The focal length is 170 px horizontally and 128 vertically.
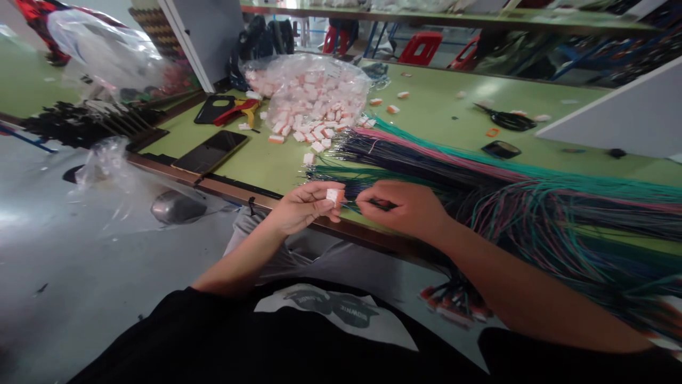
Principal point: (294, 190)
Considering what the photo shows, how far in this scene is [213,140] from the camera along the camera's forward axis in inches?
36.13

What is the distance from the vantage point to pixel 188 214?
0.529m

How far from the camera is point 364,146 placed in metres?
0.364

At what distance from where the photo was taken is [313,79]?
1.474 feet

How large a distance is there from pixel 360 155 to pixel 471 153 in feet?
0.807

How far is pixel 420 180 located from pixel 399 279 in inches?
11.76

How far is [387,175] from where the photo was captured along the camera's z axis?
32.7 cm

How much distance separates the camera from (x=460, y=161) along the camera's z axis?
1.146 feet

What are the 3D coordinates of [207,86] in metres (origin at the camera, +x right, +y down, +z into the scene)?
(-0.260, -0.409, 0.501)

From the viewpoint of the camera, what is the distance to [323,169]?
337 millimetres

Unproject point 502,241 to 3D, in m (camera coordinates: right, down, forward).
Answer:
(0.290, 0.093, 0.235)

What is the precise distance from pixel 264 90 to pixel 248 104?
0.212 feet

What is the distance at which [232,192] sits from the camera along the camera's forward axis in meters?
0.301

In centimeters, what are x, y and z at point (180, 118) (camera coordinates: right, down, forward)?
(-30.3, -25.4, 44.6)

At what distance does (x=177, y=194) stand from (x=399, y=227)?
1.787 feet

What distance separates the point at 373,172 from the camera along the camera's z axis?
13.18 inches
